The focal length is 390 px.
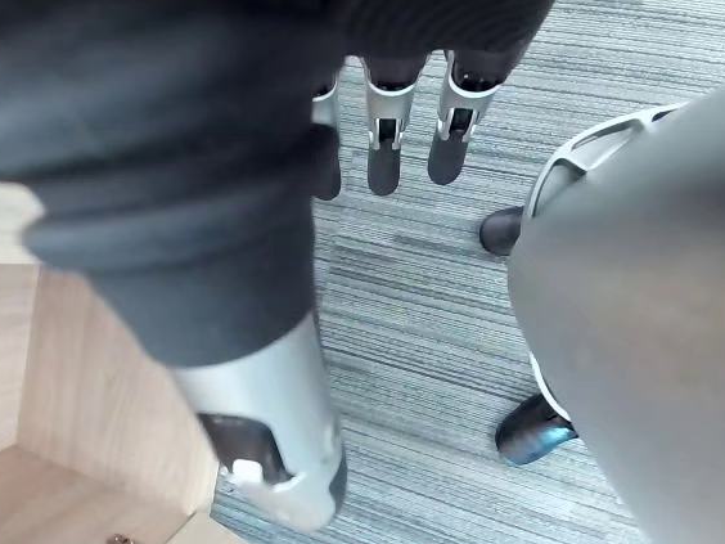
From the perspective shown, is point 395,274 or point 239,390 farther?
point 395,274

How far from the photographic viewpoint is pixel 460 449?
585 mm

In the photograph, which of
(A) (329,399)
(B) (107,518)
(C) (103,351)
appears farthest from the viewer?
(C) (103,351)

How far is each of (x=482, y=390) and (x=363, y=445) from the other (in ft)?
0.67

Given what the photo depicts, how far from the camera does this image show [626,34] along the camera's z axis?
1.776 ft

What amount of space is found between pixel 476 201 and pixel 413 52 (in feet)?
1.76

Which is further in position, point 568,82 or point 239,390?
point 568,82

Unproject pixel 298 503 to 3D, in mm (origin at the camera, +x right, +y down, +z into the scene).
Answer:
(-12, 43, 71)

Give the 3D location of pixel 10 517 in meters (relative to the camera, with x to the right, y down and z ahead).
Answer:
(-0.472, 0.330, 0.483)

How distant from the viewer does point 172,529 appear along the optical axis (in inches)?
21.56

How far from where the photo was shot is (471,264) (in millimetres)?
580

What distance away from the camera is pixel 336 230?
616mm

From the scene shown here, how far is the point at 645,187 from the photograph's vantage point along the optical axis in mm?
144

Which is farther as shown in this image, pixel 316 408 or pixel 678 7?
pixel 678 7

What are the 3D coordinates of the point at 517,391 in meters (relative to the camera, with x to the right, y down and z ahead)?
(0.221, 0.172, 0.571)

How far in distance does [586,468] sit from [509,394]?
0.14 metres

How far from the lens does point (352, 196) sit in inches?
24.06

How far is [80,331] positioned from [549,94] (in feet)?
2.59

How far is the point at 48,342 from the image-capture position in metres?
0.61

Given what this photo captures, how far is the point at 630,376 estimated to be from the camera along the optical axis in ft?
0.45

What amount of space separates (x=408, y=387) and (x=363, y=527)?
238 mm

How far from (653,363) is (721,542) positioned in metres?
0.05

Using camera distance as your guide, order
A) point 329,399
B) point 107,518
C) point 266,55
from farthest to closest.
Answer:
1. point 107,518
2. point 329,399
3. point 266,55
